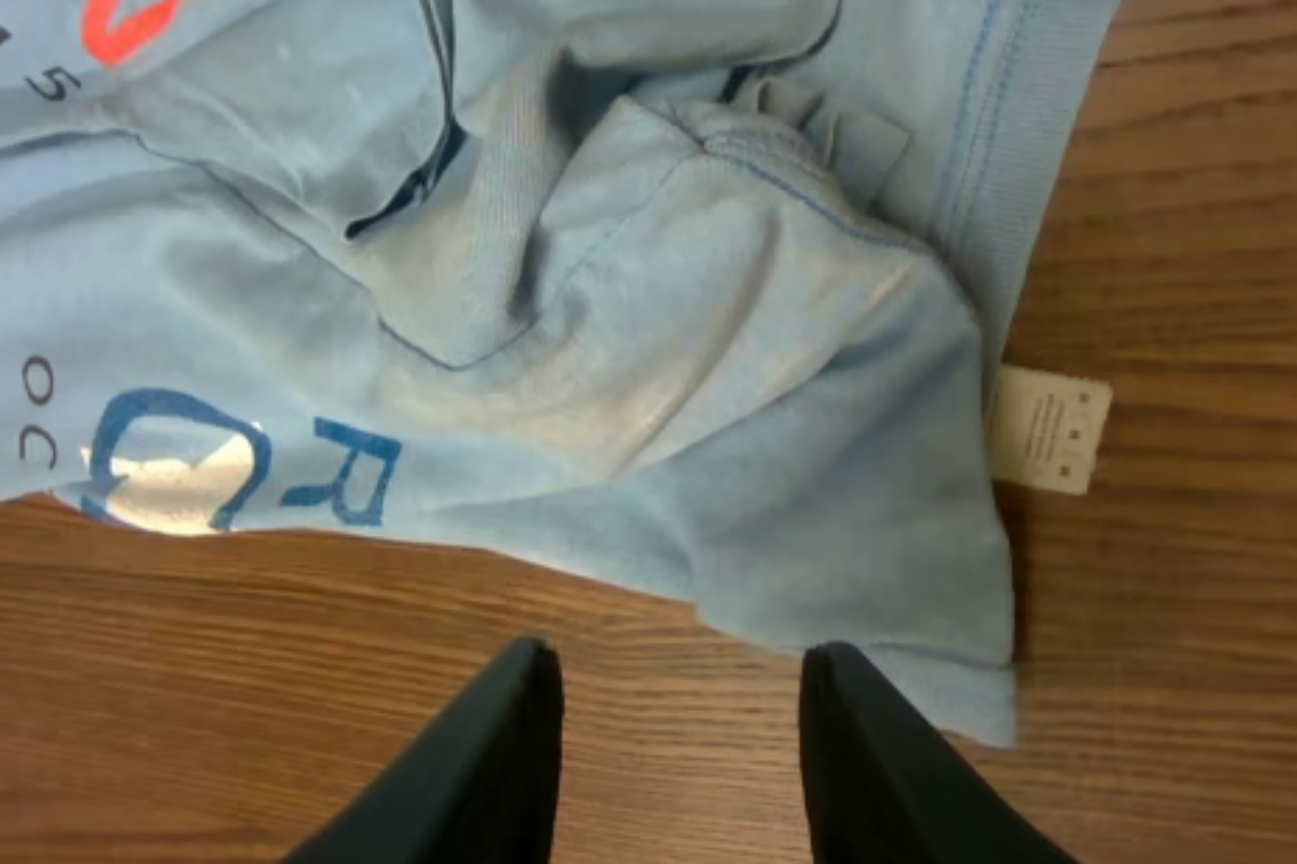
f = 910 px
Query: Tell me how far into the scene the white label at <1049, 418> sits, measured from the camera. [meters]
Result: 0.199
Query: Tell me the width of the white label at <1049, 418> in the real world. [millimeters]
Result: 24
